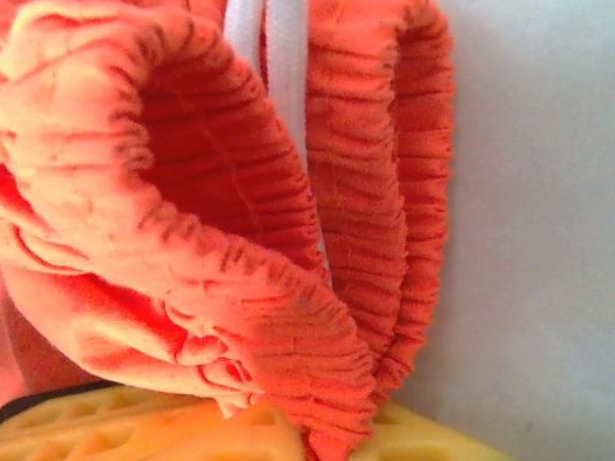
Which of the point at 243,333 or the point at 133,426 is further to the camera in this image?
the point at 133,426

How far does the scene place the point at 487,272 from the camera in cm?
7.9

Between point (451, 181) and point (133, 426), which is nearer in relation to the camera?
point (451, 181)

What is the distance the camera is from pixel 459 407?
8.7 centimetres

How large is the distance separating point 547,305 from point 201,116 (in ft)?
0.201

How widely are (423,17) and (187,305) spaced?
2.16 inches

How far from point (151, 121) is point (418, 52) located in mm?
42

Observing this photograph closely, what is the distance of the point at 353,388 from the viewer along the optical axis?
0.071 meters

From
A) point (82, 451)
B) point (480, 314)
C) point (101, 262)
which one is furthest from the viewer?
point (82, 451)

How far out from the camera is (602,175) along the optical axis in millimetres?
66

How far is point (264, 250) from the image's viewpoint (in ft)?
0.203

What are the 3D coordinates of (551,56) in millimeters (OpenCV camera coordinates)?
(36, -25, 67)

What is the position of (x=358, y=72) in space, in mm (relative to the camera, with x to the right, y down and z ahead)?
(7, -23, 68)

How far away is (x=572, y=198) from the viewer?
0.226ft

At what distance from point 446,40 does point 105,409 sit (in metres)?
0.118

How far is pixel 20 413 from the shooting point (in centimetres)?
12.6

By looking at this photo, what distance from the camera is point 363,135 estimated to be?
71 mm

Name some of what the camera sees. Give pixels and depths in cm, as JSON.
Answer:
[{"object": "white drawstring", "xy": [275, 42], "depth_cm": 6.8}]
